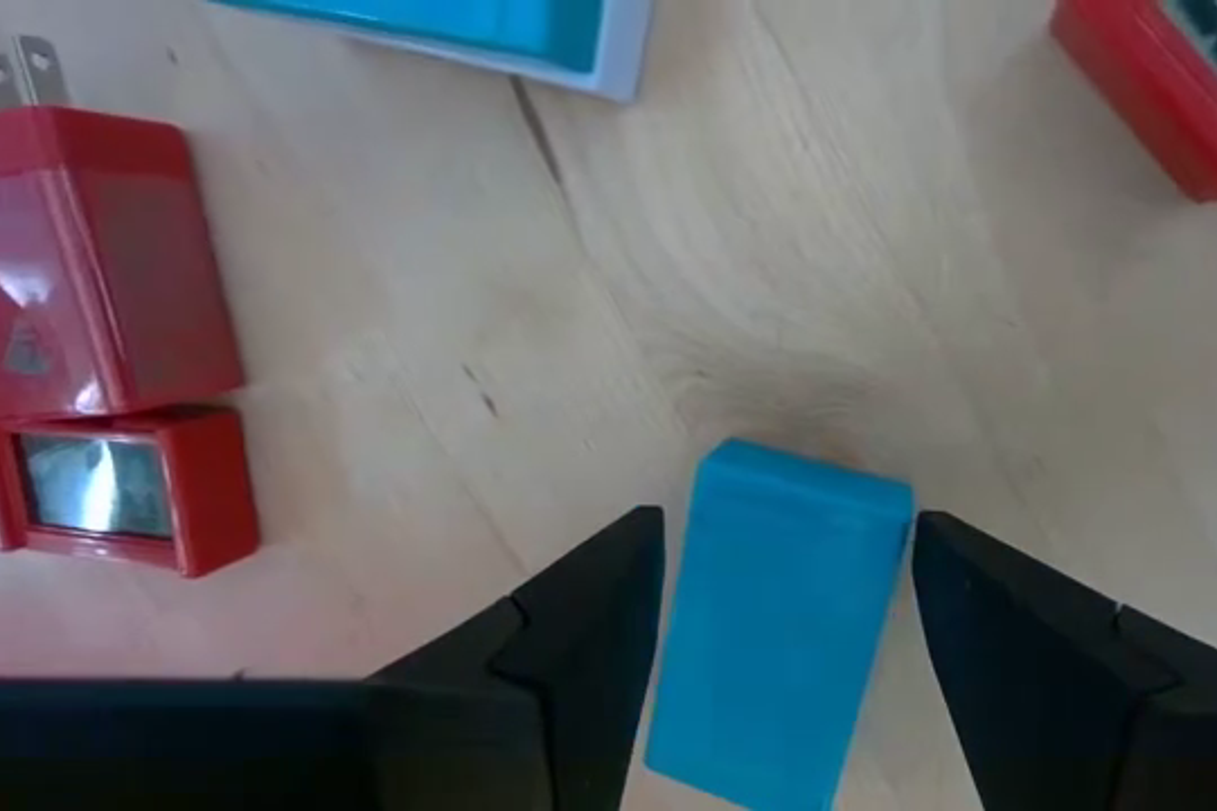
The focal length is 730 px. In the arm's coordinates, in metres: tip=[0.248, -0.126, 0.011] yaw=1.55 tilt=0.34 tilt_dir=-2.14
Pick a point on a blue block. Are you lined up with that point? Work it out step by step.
Blue block: pixel (774, 620)
Going straight down, the gripper lands at: (787, 538)
Error right in the image ≈ -0.003 m
Error up in the image ≈ -0.014 m
Image right, in the arm's axes = (cos(yaw), sin(yaw)) = (cos(1.55), sin(1.55)) = (0.021, 1.000)
Image up, in the arm's axes = (-sin(yaw), cos(yaw)) = (-1.000, 0.021)
Move = error right * image right + error up * image up = -0.003 * (0.021, 1.000) + (-0.014) * (-1.000, 0.021) = (0.014, -0.003) m
Goal = tip + move = (0.248, -0.126) + (0.014, -0.003) = (0.262, -0.129) m
Length of the move = sqrt(0.014^2 + (-0.003)^2) = 0.014 m
Lined up (within 0.02 m)? 0.014 < 0.02, so yes
